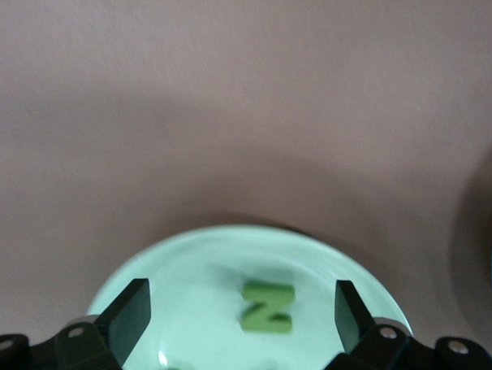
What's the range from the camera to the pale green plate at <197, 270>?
approx. 7.5 inches
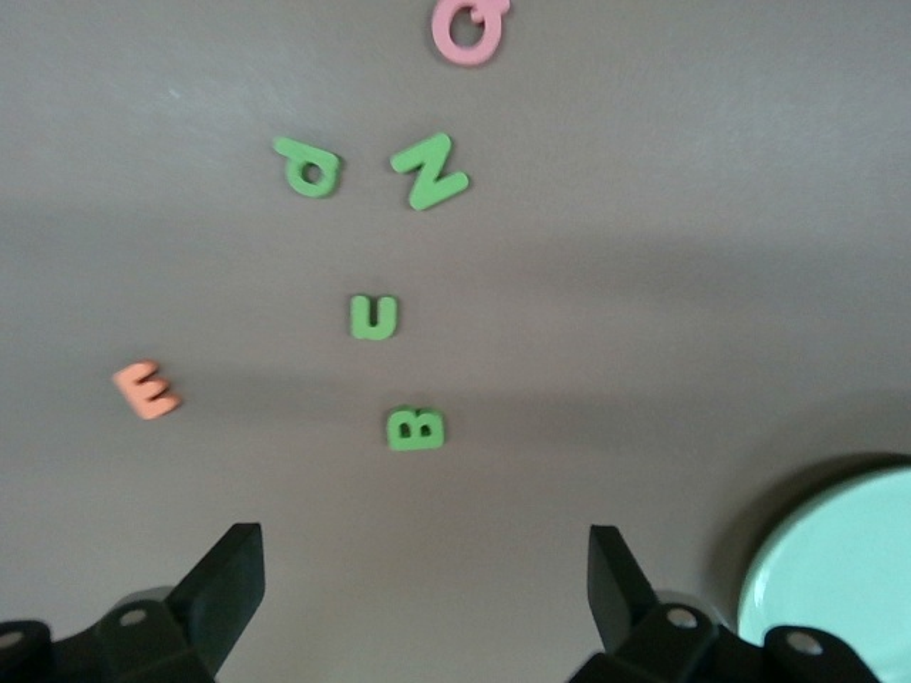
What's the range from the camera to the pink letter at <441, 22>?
approx. 10.2 inches
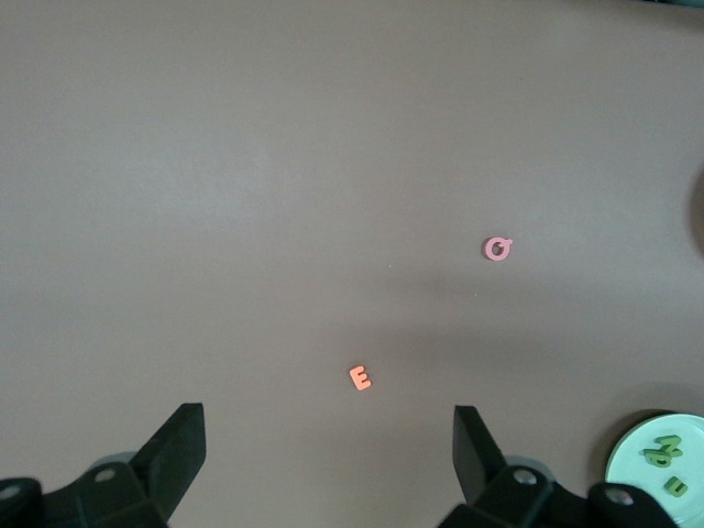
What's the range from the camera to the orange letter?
approx. 23.6 inches
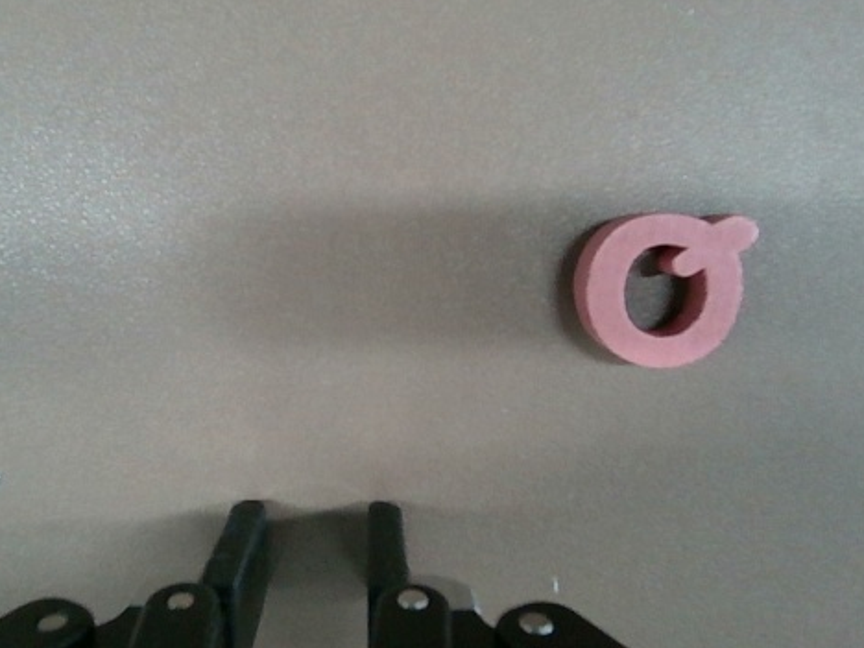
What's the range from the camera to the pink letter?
approx. 5.7 inches
